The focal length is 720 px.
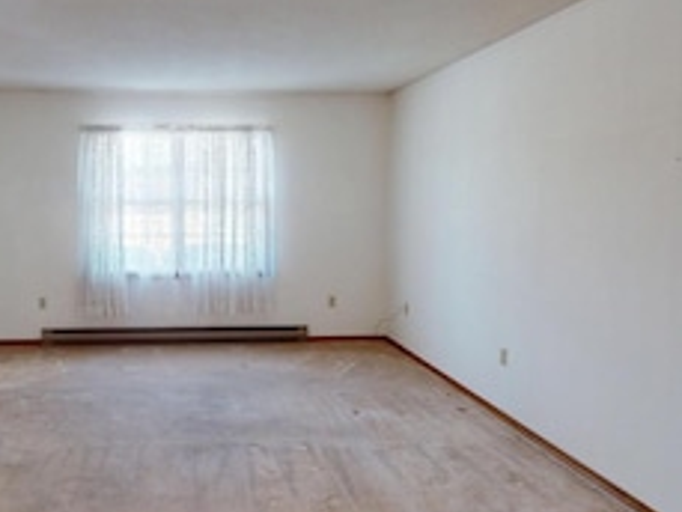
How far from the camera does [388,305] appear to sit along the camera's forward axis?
6758mm

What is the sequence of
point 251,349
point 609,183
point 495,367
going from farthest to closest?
1. point 251,349
2. point 495,367
3. point 609,183

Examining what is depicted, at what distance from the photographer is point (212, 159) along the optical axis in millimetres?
6248

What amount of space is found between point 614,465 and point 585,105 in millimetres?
1648

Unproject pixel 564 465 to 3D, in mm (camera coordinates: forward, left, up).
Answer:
(3811, -1025, -1018)

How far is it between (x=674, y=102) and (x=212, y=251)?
4094 millimetres

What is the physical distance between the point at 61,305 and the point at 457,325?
3348mm

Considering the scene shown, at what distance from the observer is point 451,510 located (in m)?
3.23

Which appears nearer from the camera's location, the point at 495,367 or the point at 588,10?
the point at 588,10

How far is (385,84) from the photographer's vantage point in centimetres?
614

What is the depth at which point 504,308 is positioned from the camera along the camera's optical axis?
454 centimetres

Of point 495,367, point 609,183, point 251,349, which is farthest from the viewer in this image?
point 251,349

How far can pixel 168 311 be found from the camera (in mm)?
6312

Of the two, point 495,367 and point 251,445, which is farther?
point 495,367

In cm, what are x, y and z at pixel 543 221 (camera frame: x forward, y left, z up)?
(407, -100, 19)

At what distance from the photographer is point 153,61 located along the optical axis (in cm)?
458

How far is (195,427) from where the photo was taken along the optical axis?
4125 millimetres

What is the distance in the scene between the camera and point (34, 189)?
594 cm

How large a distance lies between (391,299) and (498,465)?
9.83 ft

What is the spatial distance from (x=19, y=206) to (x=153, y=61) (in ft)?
7.40

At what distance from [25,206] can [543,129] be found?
4.25 meters

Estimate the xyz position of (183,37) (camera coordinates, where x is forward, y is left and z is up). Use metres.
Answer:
(3.94, 0.92, 1.23)

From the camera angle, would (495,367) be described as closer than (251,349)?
Yes
